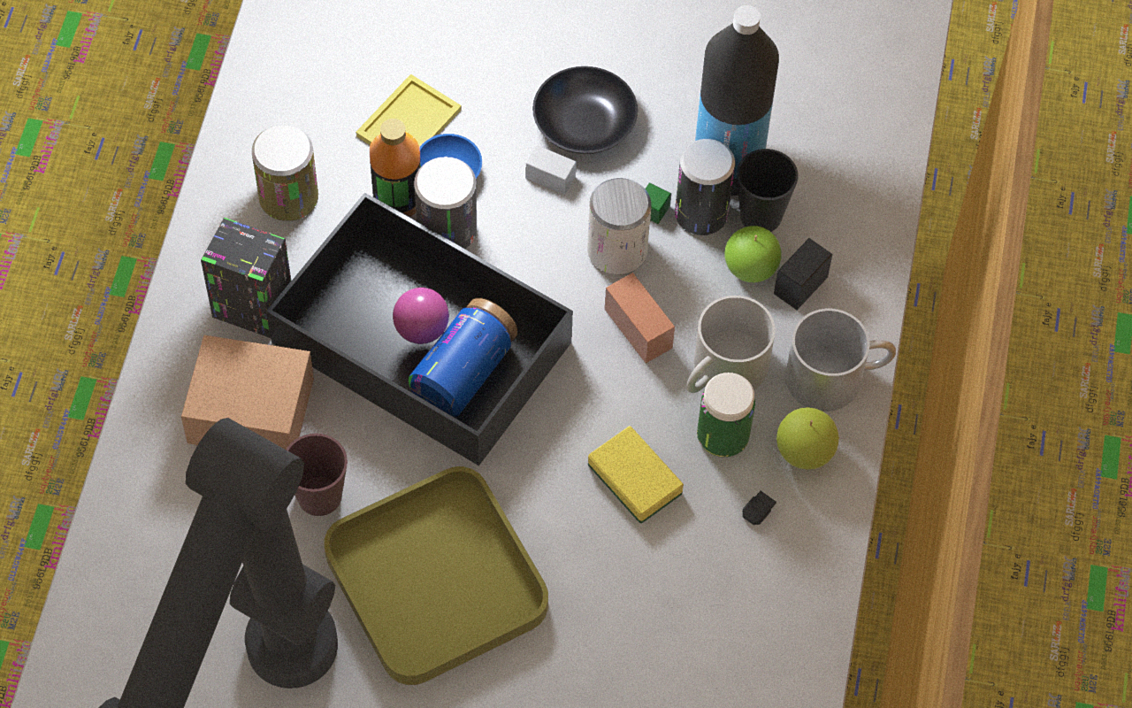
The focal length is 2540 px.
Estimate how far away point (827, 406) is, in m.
3.011
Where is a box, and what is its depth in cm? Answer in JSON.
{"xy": [248, 389], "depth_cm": 294.5}
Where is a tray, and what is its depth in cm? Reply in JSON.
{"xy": [414, 110], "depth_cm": 322.1}
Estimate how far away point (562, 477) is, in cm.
297.2
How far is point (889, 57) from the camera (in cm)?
327.9
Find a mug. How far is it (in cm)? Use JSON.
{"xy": [830, 359], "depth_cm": 305.2}
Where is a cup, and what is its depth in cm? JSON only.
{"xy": [765, 188], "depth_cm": 314.7}
